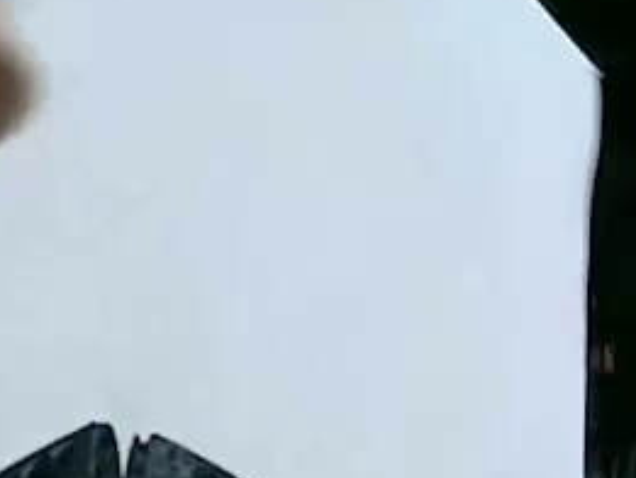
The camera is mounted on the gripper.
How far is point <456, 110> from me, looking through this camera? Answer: about 38.4 cm
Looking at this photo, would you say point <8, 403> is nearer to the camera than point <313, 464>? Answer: yes
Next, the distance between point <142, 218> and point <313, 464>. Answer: about 8.5 cm
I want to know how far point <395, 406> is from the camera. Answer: about 32.9 cm
